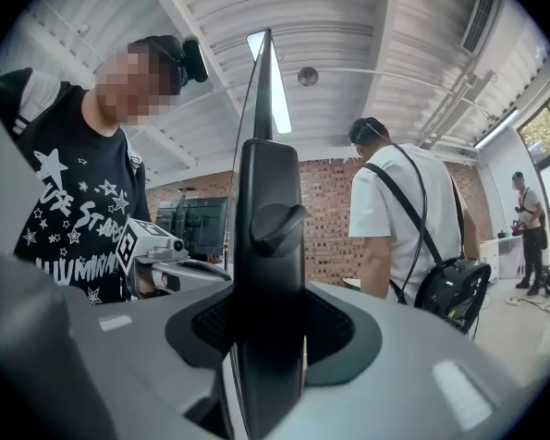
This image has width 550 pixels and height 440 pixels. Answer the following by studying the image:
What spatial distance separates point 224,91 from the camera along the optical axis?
3.492ft

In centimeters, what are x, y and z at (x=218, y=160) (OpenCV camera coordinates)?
(-103.1, -107.7, 232.8)

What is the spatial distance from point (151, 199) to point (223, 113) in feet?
8.442

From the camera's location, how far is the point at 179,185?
243.3cm

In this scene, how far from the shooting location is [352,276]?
1.570 m

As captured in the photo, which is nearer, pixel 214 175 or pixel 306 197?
pixel 306 197

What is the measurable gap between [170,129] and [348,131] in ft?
8.981

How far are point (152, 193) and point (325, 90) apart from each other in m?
3.773

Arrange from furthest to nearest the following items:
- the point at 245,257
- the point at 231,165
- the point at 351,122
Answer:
the point at 231,165 > the point at 351,122 > the point at 245,257

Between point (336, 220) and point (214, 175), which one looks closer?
point (336, 220)

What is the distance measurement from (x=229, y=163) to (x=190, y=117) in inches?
37.34

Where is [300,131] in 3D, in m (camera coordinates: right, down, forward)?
(0.383, -1.323, 1.857)

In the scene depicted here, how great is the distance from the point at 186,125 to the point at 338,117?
2175 millimetres

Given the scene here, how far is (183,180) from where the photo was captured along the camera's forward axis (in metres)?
2.427

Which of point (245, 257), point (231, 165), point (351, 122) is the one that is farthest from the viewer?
point (231, 165)

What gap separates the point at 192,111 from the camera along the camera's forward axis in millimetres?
1390

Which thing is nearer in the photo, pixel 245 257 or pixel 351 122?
pixel 245 257

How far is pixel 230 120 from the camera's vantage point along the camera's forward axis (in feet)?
5.348

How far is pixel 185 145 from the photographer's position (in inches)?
79.84

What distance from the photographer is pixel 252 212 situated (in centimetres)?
7.8

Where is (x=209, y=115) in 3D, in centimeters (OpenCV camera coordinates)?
(-88.6, -138.6, 149.6)

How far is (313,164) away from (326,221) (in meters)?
0.864

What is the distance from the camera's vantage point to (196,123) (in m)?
1.601
